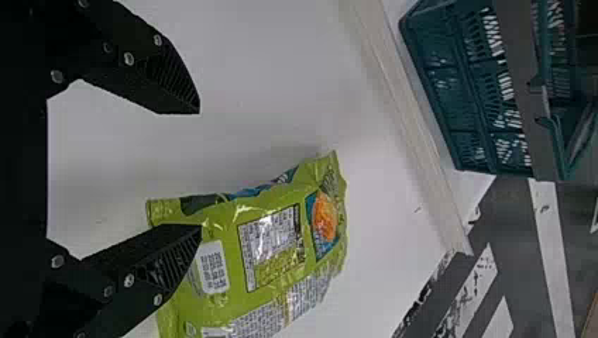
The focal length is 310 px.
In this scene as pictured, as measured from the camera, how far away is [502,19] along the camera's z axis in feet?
1.08

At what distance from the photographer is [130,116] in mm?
252

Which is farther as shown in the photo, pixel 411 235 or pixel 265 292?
pixel 411 235

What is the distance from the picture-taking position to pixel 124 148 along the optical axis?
252mm

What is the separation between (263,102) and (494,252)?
2.86 meters

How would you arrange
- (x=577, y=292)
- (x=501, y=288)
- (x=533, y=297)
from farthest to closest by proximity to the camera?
(x=577, y=292)
(x=533, y=297)
(x=501, y=288)

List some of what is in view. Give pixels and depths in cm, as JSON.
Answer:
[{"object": "white label", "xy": [213, 268], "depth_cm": 24.4}]

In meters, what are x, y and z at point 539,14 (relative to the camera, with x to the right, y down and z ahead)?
(0.236, -0.154, 0.304)

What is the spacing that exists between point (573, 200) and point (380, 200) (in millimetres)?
4602

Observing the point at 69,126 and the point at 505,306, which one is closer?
the point at 69,126

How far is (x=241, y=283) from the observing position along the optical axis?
0.26 metres

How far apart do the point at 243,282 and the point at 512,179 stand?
2.96m

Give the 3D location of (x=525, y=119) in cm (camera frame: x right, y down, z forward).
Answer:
(28.5, -6.3, 39.1)

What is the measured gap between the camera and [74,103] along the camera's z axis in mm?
230

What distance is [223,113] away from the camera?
299 millimetres

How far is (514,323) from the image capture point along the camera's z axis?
3.00 metres

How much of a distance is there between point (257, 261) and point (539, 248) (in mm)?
3951

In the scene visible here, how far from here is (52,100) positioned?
222 millimetres
